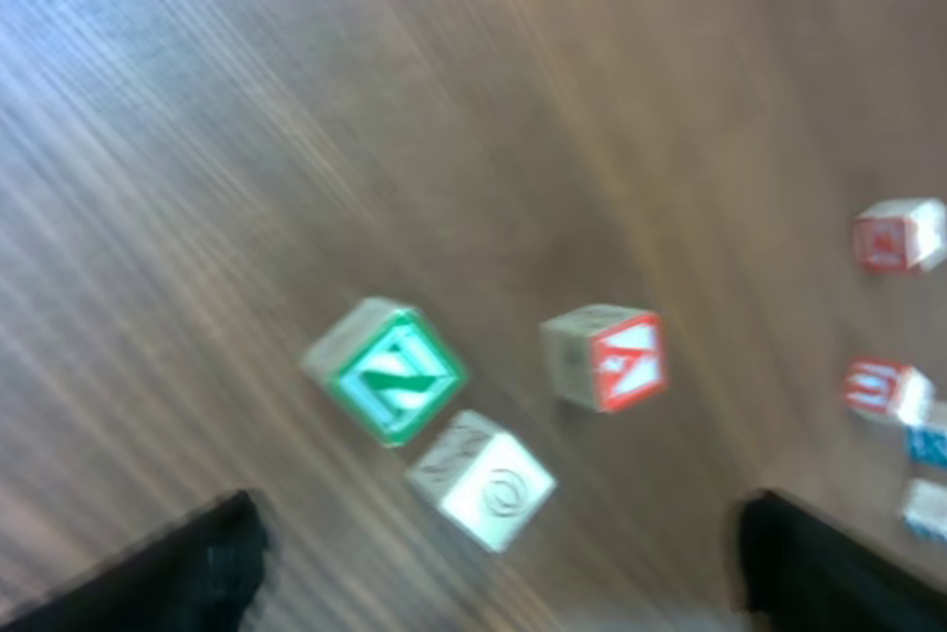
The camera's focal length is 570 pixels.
1. Would the gripper have to move left or right to meet the red-printed white cube at pixel (x=888, y=392)? Tell me briefly.
Easy: right.
2. Forward distance along the tool axis, fingertips to the red-printed white cube at pixel (x=888, y=392) in cm? Tell me briefly.
19.9 centimeters in the pointing direction.
